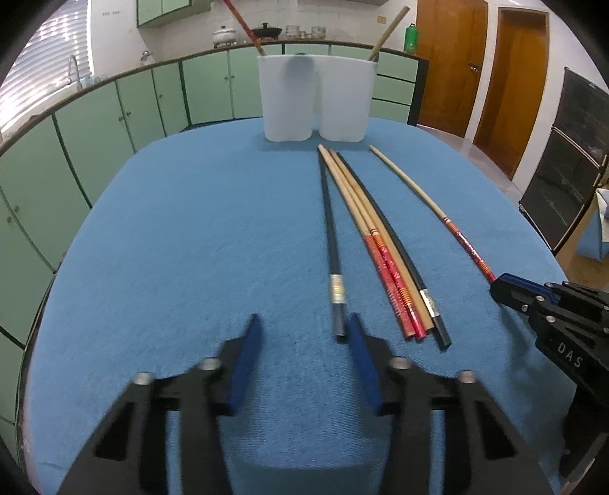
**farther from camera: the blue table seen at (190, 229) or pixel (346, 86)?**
Pixel (346, 86).

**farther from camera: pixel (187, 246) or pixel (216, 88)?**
Pixel (216, 88).

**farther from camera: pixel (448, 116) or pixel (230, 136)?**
Pixel (448, 116).

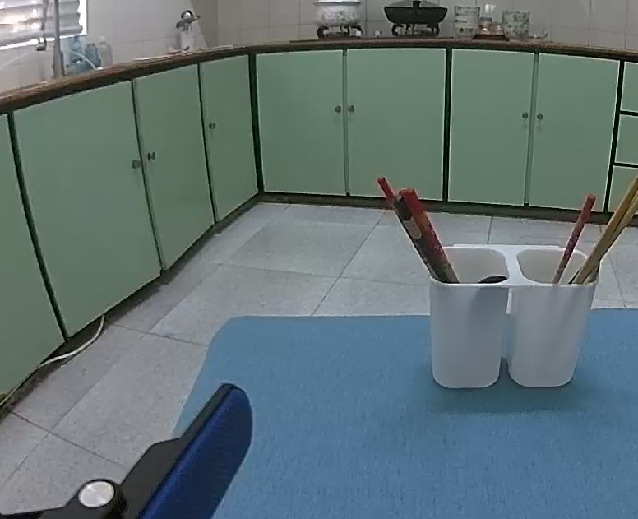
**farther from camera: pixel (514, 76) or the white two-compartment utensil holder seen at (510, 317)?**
Pixel (514, 76).

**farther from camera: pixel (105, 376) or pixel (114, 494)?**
Pixel (105, 376).

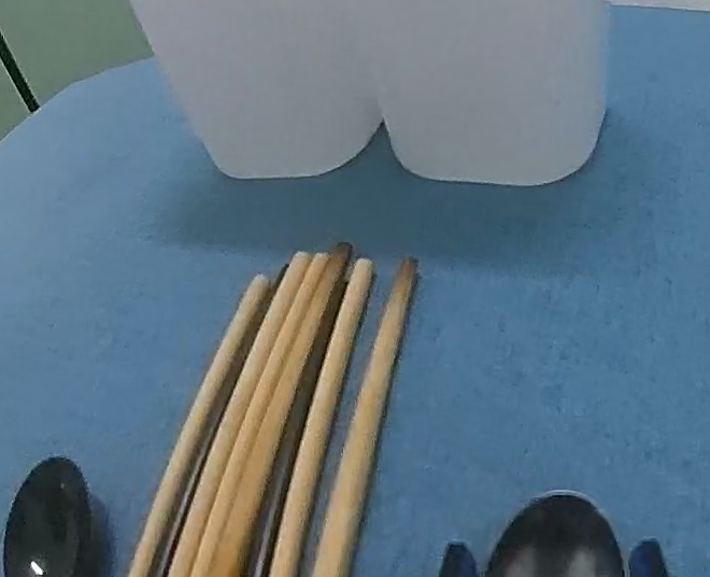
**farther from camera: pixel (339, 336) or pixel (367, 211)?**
Pixel (367, 211).

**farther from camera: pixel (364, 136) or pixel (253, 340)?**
Pixel (364, 136).

